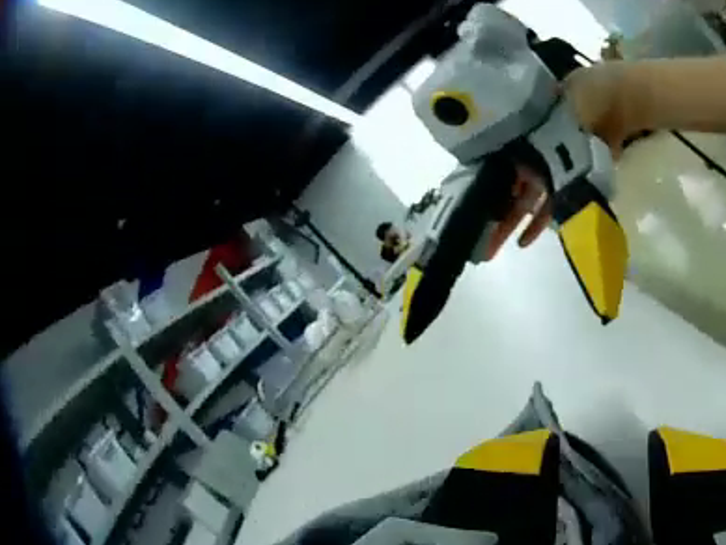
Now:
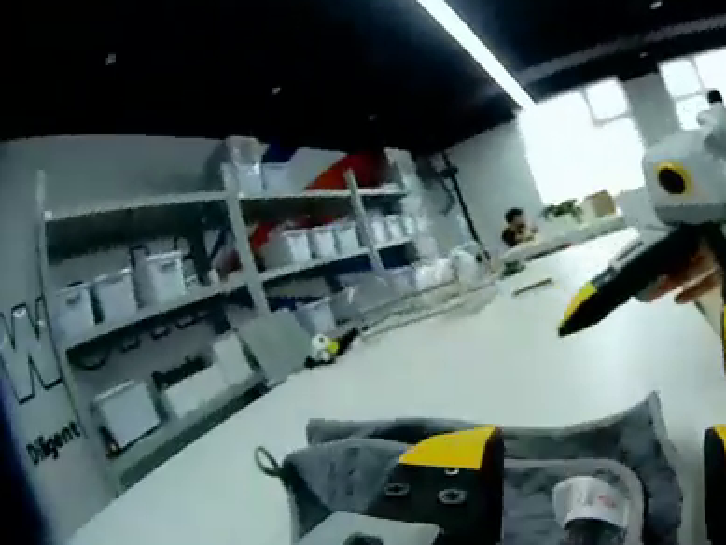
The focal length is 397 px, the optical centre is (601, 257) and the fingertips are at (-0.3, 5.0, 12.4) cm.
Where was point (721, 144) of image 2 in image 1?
[494, 45]
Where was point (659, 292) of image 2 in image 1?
[496, 243]
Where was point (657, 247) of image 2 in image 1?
[469, 195]
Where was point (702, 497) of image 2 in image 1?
[652, 500]
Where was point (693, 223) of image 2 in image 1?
[497, 149]
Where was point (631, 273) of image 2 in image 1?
[452, 237]
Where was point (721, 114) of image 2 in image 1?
[487, 15]
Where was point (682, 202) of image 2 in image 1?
[473, 131]
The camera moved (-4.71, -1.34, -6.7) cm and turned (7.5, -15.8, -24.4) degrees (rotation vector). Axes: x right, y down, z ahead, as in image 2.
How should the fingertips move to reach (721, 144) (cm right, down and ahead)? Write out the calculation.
Match in image 1: (494, 45)
Lens distortion: too large to triangulate
Depth by eye ~ 26.5 cm
Right of the camera ~ 8.5 cm
Down from the camera ~ -8.0 cm
From the fingertips = (right, down, depth) - fingertips = (8.5, -8.0, 26.5) - (-0.3, 5.0, 12.4) = (8.8, -13.0, 14.1) cm
Between the fingers? no
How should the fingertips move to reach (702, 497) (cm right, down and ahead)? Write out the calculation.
Match in image 1: (652, 500)
Lens distortion: too large to triangulate
Depth by eye ~ 19.3 cm
Right of the camera ~ 5.8 cm
Down from the camera ~ 13.8 cm
From the fingertips = (right, down, depth) - fingertips = (5.8, 13.8, 19.3) - (-0.3, 5.0, 12.4) = (6.1, 8.8, 6.9) cm
Between the fingers? no
